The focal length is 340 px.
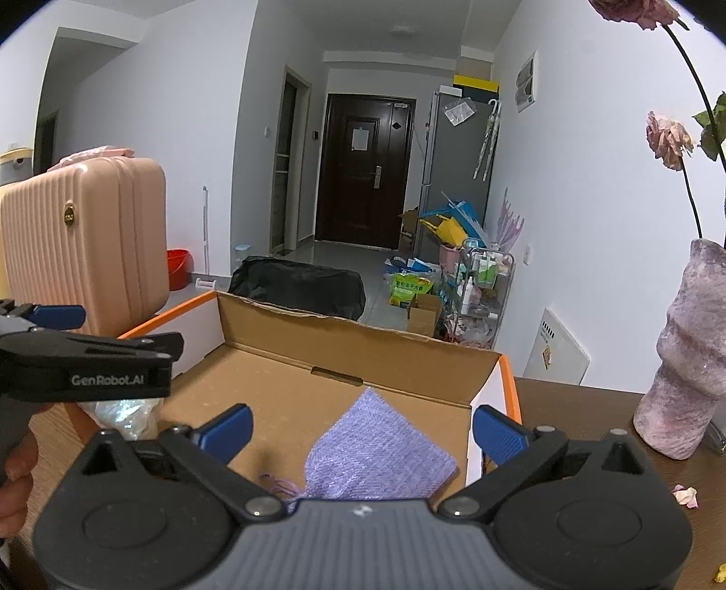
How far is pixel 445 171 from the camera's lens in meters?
2.480

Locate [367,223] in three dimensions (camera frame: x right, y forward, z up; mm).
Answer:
(48, 4523, 1441)

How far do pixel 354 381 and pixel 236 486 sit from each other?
0.981 feet

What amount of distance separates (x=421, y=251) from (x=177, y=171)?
2.208 metres

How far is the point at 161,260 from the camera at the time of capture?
399mm

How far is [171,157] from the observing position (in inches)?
88.16

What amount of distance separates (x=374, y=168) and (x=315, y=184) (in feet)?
2.720

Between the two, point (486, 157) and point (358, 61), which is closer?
point (486, 157)

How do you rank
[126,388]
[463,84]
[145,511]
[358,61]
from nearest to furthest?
[145,511]
[126,388]
[463,84]
[358,61]

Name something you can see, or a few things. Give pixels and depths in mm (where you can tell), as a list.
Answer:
- purple knitted pouch [381, 454]: 210 mm
- mauve vase [690, 363]
- pale crinkled bag [125, 415]: 188 mm
- open cardboard box [345, 345]: 348 mm

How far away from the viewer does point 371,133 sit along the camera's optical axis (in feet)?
13.060

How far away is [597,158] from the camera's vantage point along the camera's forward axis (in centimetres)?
81.5

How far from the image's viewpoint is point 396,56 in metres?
3.237

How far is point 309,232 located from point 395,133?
1.819m

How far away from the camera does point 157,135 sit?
85.05 inches

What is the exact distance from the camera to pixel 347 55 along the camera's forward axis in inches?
129.86

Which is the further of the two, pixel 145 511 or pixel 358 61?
pixel 358 61

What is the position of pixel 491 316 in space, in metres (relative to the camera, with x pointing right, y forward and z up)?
(0.723, 1.837, 0.063)
